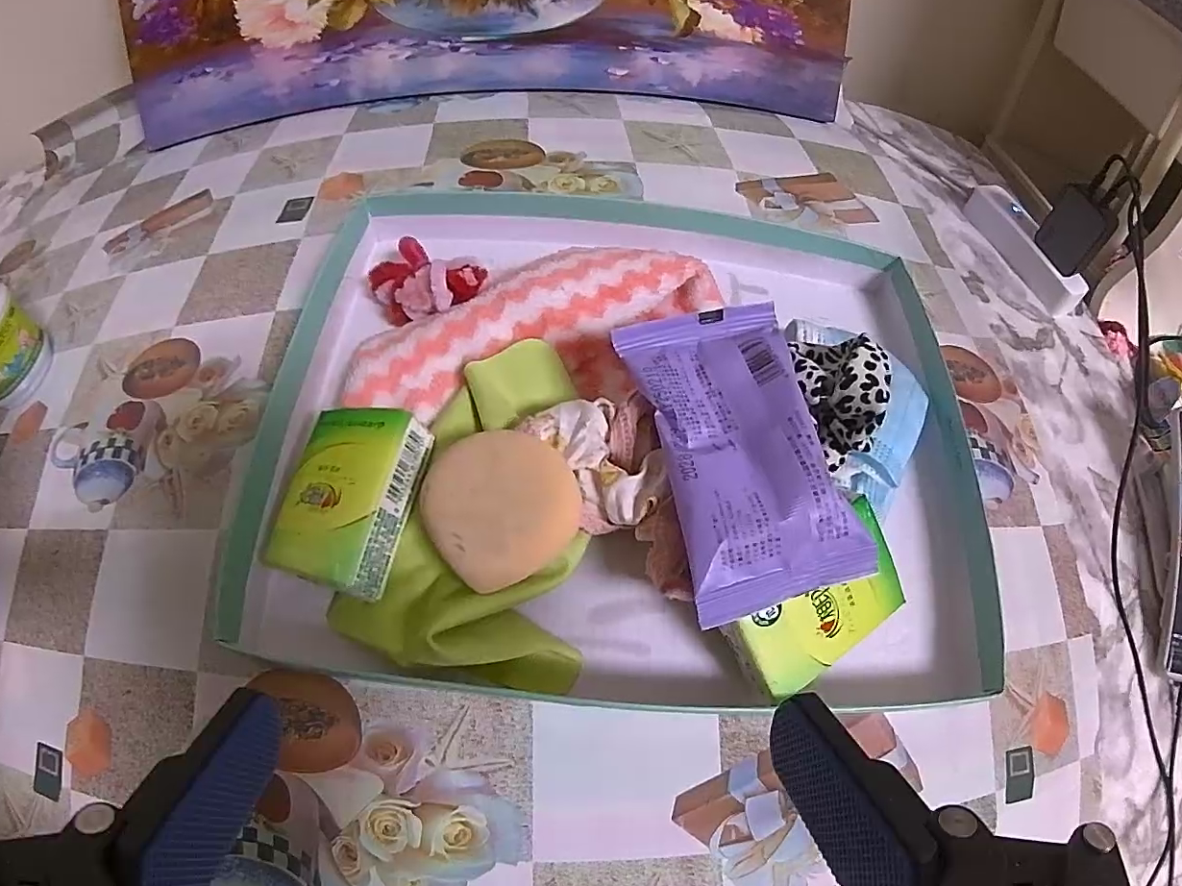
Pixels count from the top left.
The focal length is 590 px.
The purple packet and the pink zigzag towel differ in depth, and the closer of them is the purple packet.
To fit around the round tan sponge, the fingers should spread 5 centimeters.
The green cloth has a depth from the camera of 19 centimeters.
Along the camera's viewing axis, the round tan sponge is 18 centimeters out.
The distance between the lens and the shallow teal-rimmed box is 21 centimeters.
